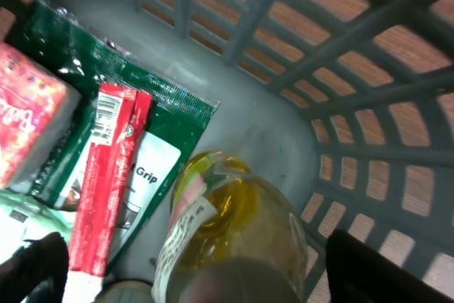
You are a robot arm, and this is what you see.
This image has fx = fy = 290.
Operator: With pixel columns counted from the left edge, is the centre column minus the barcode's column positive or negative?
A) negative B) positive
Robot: B
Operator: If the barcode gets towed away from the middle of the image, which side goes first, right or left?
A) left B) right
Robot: A
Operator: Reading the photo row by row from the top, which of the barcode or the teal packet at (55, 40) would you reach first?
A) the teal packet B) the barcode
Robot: A
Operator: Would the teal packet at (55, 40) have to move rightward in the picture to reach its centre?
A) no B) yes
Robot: B
